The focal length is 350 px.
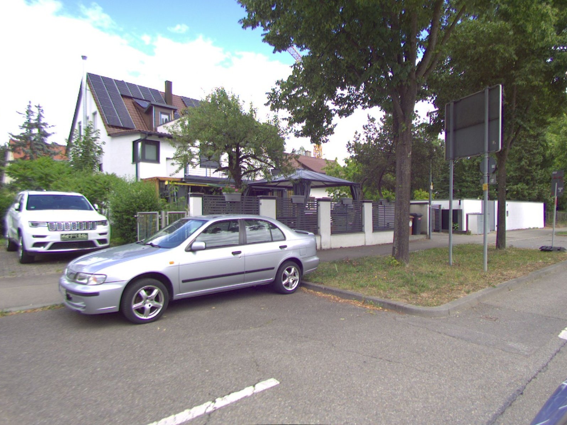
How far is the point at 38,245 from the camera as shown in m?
8.20

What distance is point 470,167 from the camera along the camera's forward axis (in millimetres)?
41205

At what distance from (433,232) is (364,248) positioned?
382 inches

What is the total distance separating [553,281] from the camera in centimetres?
742

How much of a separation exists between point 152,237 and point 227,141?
5.17 m

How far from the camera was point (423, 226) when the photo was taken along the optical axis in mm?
17384

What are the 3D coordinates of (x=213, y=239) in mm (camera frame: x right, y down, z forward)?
(-1301, 481, 6628)

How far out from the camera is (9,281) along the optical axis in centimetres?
656

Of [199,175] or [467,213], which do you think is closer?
[199,175]

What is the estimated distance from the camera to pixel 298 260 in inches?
264

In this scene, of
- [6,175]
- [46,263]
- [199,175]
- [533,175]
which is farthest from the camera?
[533,175]

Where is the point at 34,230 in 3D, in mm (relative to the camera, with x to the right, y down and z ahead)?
(-5718, 390, 8235)

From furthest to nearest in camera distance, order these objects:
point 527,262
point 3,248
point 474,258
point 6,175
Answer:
point 6,175 → point 3,248 → point 474,258 → point 527,262

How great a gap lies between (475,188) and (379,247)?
26125mm

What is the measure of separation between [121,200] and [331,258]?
6.51 meters

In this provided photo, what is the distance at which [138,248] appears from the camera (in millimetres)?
5155

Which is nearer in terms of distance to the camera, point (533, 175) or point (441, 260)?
point (441, 260)

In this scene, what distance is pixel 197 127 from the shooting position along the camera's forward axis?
10.7 metres

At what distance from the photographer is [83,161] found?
1557 cm

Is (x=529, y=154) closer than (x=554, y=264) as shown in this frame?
No

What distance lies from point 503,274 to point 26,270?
10076 mm

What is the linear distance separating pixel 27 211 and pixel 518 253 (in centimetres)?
1413

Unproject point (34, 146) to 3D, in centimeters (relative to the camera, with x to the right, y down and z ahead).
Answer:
(-2518, -643, 3616)
